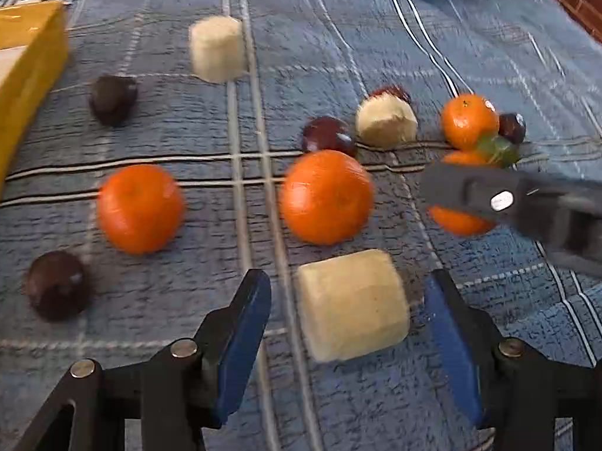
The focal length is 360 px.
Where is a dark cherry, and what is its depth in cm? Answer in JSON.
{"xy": [325, 133], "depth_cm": 16.6}
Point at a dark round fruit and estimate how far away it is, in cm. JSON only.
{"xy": [113, 96], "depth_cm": 15.5}
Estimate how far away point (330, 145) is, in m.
0.16
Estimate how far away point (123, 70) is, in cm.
19.0
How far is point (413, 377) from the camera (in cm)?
12.5
